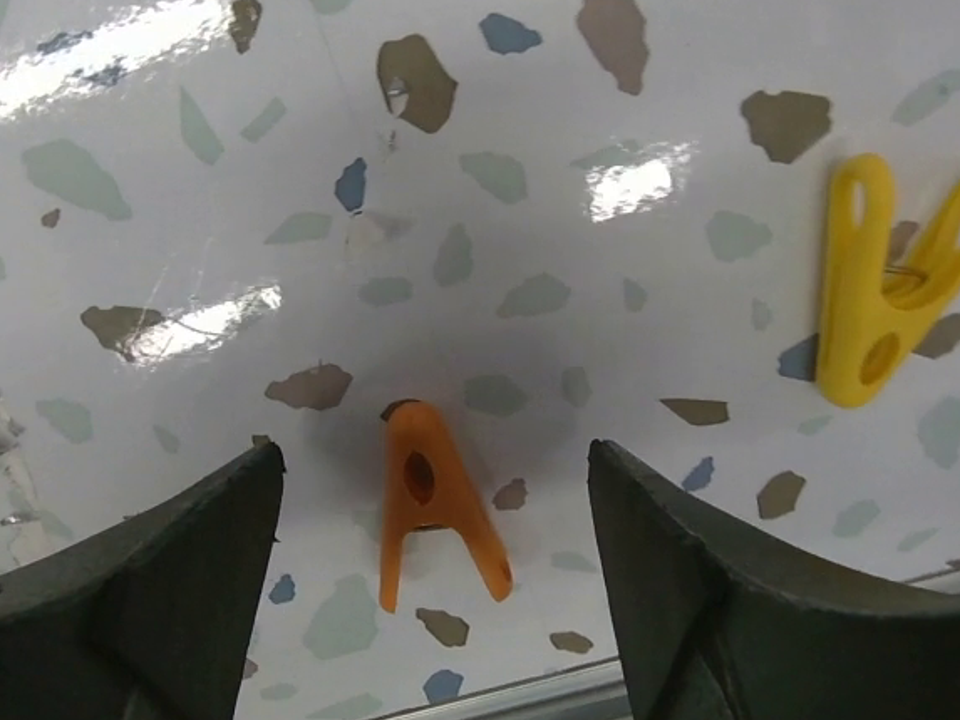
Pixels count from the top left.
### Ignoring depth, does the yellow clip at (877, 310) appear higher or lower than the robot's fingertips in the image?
higher

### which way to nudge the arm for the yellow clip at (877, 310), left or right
right

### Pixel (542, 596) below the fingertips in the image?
yes

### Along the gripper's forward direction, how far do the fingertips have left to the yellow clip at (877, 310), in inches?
around 0.7 in

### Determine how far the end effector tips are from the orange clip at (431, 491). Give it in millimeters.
around 15 mm

